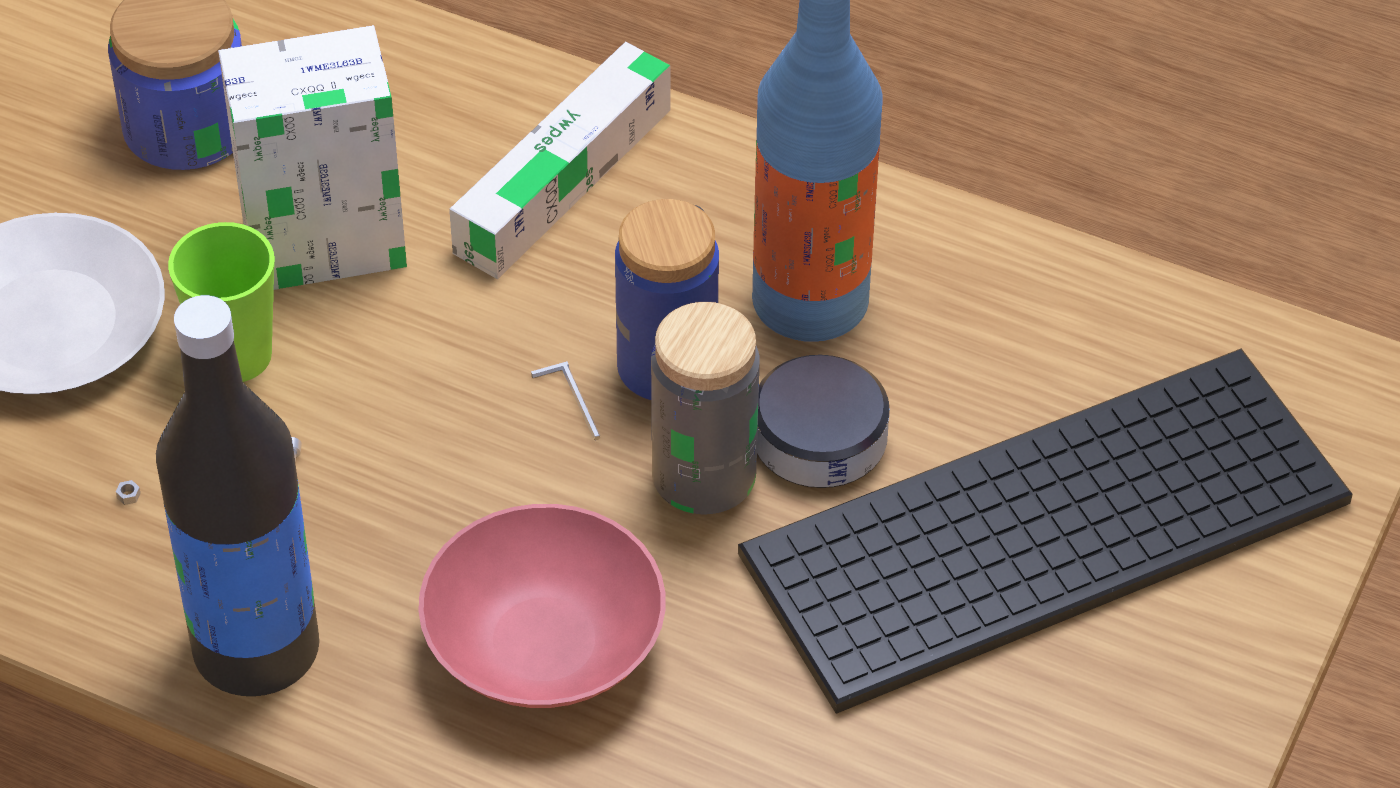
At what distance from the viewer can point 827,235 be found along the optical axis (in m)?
2.133

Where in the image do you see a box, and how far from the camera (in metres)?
[317, 154], 2.149 metres

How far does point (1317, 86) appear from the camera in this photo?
3331 millimetres

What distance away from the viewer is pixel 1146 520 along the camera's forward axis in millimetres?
2101

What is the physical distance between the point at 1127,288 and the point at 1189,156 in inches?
41.66

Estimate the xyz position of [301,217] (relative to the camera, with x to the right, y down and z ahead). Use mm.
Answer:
(-253, -112, 2189)

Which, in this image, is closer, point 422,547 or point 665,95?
point 422,547

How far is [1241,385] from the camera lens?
2.168 meters

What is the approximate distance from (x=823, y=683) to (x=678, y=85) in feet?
4.533

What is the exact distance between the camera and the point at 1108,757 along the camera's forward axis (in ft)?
6.602

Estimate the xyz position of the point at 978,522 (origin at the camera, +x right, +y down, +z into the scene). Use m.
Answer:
(0.170, 0.078, 2.099)

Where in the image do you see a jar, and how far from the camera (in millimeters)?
(172, 79), 2236 millimeters

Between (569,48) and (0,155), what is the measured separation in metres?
1.116

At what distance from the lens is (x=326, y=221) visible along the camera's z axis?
2.197 meters

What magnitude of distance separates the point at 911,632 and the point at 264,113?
1.665 ft

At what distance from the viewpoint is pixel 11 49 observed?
7.785ft

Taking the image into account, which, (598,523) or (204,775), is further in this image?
(204,775)

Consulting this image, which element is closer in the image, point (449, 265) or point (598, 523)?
point (598, 523)

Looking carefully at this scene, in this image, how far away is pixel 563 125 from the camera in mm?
2268
